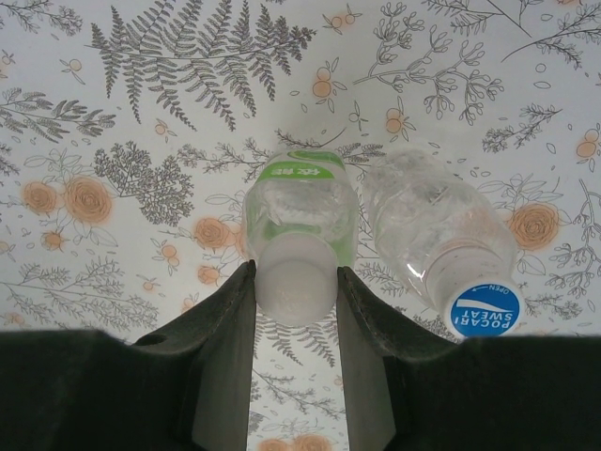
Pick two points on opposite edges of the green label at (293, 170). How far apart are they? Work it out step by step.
Real span: about 3.2 cm
Edges: (263, 171), (326, 169)
Apparent span = sqrt((326 - 263)^2 + (171 - 169)^2) = 63 px
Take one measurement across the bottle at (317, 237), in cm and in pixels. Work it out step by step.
Real span: about 5.4 cm
Edges: (247, 237), (357, 237)
Apparent span = 357 - 247 = 110 px
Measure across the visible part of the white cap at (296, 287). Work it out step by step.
Real span: about 3.6 cm
Edges: (296, 232), (296, 325)
Apparent span = 325 - 232 = 93 px
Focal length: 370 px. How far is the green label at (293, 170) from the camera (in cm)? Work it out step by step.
Distance from the camera = focal length * real span / apparent span = 370 * 3.2 / 63 = 18.8 cm
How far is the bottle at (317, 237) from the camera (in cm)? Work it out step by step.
Distance from the camera = focal length * real span / apparent span = 370 * 5.4 / 110 = 18.2 cm
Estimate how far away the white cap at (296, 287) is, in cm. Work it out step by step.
Distance from the camera = focal length * real span / apparent span = 370 * 3.6 / 93 = 14.3 cm
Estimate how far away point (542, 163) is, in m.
0.269
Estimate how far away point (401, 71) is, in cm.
25.4
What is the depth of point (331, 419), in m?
0.370
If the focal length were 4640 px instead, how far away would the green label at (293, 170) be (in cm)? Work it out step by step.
Distance from the camera = focal length * real span / apparent span = 4640 * 3.2 / 63 = 235.7 cm
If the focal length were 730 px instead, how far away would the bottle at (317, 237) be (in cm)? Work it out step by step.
Distance from the camera = focal length * real span / apparent span = 730 * 5.4 / 110 = 35.8 cm
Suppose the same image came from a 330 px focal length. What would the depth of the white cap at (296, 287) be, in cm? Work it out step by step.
Distance from the camera = focal length * real span / apparent span = 330 * 3.6 / 93 = 12.8 cm
